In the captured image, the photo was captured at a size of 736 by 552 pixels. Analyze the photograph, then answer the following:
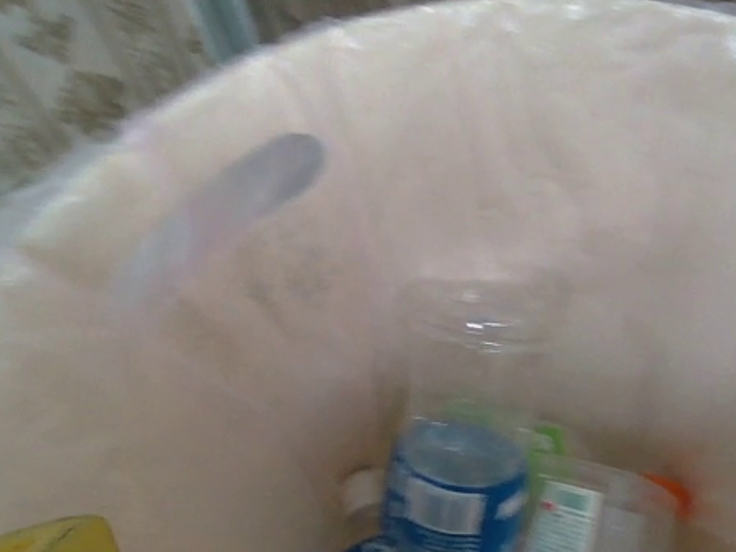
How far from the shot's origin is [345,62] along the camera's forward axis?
193 mm

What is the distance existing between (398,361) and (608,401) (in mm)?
107

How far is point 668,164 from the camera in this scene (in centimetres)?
20.6

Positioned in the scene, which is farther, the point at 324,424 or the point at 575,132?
the point at 324,424

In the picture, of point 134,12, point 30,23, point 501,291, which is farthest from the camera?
point 134,12

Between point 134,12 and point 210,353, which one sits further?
point 134,12

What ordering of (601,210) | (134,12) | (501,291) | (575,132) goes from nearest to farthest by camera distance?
(575,132) < (601,210) < (501,291) < (134,12)

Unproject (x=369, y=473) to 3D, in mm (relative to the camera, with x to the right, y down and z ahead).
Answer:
(1, 117, 374)

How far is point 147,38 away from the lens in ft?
2.059

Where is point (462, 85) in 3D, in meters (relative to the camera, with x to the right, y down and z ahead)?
(0.031, -0.061, 0.205)

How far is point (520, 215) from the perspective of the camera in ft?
0.816

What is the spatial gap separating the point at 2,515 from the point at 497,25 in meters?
0.184

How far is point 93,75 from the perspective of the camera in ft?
2.035

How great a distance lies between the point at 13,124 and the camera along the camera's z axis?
60.6 centimetres

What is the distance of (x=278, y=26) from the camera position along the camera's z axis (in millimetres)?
574

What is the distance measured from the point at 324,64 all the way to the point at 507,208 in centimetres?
9.4

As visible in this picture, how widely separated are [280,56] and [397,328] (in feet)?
0.484

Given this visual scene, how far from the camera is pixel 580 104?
20.3 cm

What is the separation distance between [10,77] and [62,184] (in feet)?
1.622

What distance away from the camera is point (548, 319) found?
0.290 meters

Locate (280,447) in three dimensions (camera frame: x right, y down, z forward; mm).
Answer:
(-39, 77, 285)

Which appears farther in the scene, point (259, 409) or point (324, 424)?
point (324, 424)

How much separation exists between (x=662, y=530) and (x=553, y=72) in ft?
0.776
